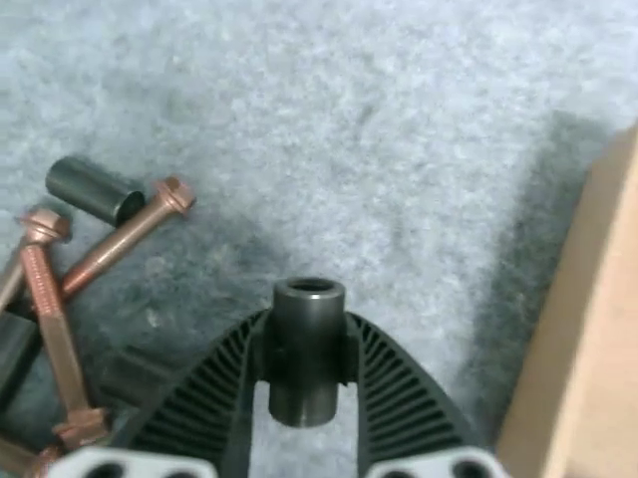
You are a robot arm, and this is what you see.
the loose sleeve grasp width = 1.8 cm
measured depth of the loose sleeve = 17.7 cm
